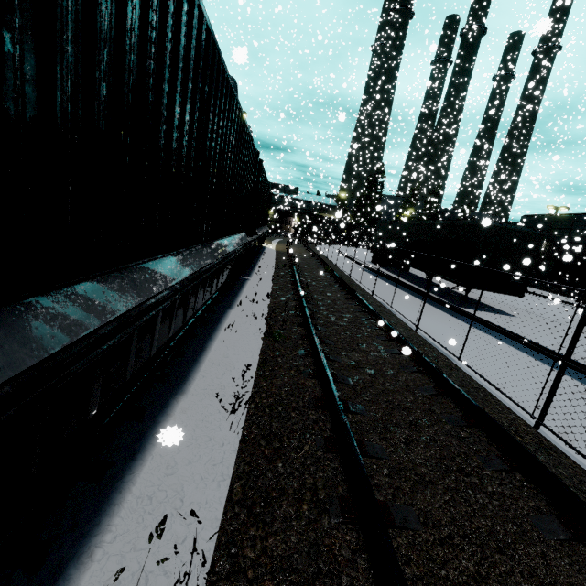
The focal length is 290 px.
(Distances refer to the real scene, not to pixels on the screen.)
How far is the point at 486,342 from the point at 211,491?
9955 millimetres

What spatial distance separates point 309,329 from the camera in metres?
6.23

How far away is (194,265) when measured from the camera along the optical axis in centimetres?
349

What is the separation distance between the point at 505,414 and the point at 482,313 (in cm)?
889

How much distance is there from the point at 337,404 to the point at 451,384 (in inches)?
89.9

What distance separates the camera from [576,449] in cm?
389

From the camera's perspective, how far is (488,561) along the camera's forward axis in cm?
226

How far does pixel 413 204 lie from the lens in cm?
6825

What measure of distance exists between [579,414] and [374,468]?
4918 mm

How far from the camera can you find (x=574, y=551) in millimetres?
2455

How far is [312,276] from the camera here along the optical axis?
1346 cm

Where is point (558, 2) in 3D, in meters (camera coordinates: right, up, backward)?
(5.05, 5.52, -5.57)

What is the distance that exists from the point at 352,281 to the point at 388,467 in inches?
479

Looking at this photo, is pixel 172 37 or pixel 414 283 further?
pixel 414 283

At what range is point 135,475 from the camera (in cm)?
237

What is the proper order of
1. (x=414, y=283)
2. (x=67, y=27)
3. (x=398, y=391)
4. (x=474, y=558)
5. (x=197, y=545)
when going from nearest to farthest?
1. (x=67, y=27)
2. (x=197, y=545)
3. (x=474, y=558)
4. (x=398, y=391)
5. (x=414, y=283)

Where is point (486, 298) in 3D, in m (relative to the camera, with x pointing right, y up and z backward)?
(11.09, -0.34, -16.78)

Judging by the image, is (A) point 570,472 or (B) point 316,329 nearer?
(A) point 570,472

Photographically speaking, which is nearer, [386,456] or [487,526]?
[487,526]

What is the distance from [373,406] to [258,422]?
1.64 metres

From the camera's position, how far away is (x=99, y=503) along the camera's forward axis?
212 centimetres

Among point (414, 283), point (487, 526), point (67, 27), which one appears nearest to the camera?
point (67, 27)

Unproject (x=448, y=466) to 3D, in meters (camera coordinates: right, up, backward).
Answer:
(1.68, -1.88, -3.18)
